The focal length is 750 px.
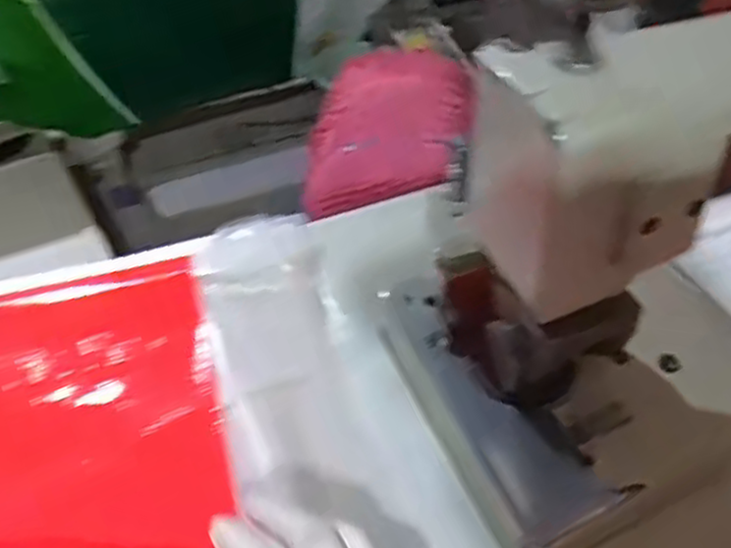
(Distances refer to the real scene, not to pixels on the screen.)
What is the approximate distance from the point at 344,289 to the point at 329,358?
8.1cm

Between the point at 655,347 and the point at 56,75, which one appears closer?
the point at 655,347

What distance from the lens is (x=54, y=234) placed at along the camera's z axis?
149.9cm

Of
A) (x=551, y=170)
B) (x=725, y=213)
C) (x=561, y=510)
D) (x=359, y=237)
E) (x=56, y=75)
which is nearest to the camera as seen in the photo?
(x=551, y=170)

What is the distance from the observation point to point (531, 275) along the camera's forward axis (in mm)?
406

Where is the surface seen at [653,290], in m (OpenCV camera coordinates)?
(0.213, 0.013, 0.532)

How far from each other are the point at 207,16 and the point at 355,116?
66.8 cm

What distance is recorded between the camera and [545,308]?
419mm

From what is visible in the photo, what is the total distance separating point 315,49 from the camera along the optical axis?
176.2 centimetres

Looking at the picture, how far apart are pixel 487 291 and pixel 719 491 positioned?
0.204m

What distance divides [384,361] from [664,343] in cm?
21.9

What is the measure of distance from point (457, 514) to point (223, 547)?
0.182m

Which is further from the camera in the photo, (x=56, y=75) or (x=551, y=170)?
(x=56, y=75)

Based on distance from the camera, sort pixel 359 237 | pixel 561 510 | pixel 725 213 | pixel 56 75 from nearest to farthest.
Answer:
pixel 561 510
pixel 725 213
pixel 359 237
pixel 56 75

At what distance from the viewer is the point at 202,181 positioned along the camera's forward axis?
66.19 inches

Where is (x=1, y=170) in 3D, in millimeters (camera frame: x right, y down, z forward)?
(-674, -201, 1555)

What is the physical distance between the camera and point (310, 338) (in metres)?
0.629

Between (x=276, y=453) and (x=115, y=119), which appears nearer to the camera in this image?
(x=276, y=453)

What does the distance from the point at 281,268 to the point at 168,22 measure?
3.734 feet

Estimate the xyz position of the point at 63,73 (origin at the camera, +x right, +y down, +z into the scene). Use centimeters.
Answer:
(-59.7, -40.9, 162.3)

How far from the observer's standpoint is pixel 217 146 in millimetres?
1763

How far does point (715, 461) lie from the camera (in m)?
0.481

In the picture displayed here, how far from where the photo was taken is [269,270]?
649mm
